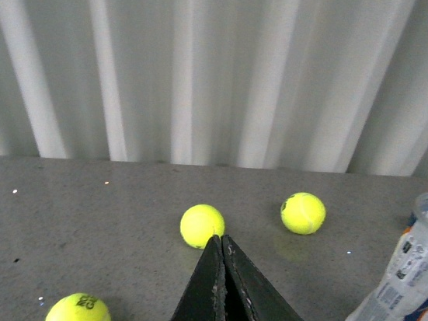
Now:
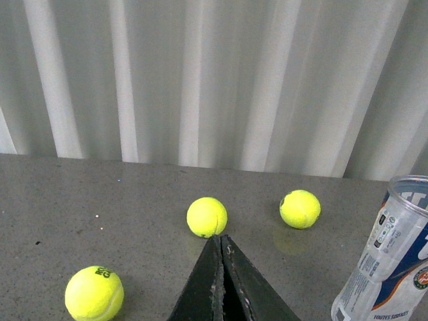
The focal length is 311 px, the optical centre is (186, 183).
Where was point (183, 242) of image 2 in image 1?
[177, 254]
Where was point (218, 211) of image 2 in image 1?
[214, 221]
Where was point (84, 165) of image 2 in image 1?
[68, 166]
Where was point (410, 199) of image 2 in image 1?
out of view
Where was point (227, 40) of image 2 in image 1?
[221, 26]
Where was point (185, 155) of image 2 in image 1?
[178, 152]
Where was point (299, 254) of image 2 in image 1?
[303, 264]
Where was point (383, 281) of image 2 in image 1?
[406, 316]
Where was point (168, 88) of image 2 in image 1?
[158, 81]
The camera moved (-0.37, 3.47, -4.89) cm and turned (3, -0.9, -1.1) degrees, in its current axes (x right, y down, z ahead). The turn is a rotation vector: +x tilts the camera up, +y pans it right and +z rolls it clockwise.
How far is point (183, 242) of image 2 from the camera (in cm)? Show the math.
In image 1: (177, 254)
Lens distortion: small
Without the rotation = (177, 254) rotated by (-3, 0.9, 1.1) degrees = (180, 271)
Parallax in y = 271 − 242 = 29 px
Pixels from centre = 271 − 183 = 88 px
Depth = (focal length × move down − pixels from centre × move ahead) ÷ parallax = (311 × 3.47 − 88 × (-4.89)) ÷ 29 = (1079.17 − (-430.32)) ÷ 29 = 1509.49 ÷ 29 = 52.1 cm
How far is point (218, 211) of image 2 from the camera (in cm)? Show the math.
In image 1: (214, 221)
Lens distortion: small
Without the rotation = (214, 221) rotated by (-3, 0.9, 1.1) degrees = (218, 238)
Parallax in y = 238 − 211 = 27 px
Pixels from centre = 238 − 183 = 55 px
Depth = (focal length × move down − pixels from centre × move ahead) ÷ parallax = (311 × 3.47 − 55 × (-4.89)) ÷ 27 = (1079.17 − (-268.95)) ÷ 27 = 1348.12 ÷ 27 = 49.9 cm
